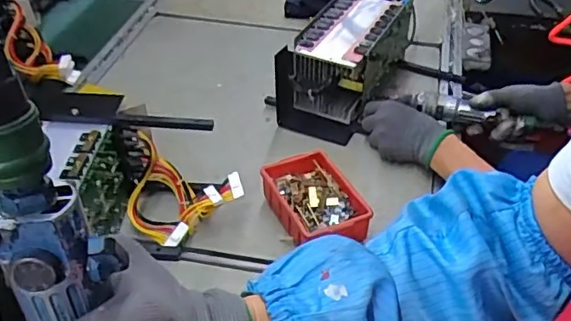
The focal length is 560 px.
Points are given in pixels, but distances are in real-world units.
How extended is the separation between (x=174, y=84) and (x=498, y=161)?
568 mm

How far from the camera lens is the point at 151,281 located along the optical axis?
0.270m

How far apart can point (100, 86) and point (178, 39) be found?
225mm

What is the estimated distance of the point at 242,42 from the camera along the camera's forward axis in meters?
1.147

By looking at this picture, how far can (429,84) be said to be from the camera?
1034 mm

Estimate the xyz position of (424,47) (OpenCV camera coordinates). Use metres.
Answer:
(0.279, -0.223, 1.122)

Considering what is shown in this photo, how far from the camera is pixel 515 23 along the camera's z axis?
1.179m

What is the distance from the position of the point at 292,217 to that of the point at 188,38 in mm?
610

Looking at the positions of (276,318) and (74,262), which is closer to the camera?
(74,262)

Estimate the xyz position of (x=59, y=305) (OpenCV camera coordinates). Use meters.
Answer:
(-0.097, 0.063, 0.242)

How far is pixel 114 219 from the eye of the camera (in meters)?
0.734

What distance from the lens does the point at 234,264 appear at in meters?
0.715

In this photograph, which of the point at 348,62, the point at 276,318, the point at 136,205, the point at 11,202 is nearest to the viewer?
the point at 11,202

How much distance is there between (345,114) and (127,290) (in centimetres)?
69.0

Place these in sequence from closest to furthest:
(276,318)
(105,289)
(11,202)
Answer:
(11,202) → (105,289) → (276,318)

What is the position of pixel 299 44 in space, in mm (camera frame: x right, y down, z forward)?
(24, -176, 880)

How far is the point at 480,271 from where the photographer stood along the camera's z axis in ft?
1.008

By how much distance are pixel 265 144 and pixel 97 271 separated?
674mm

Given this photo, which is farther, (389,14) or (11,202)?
(389,14)

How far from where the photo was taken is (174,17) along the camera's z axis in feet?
4.076

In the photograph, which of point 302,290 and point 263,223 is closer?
point 302,290

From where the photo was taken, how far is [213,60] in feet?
3.575

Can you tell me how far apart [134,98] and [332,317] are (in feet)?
2.546
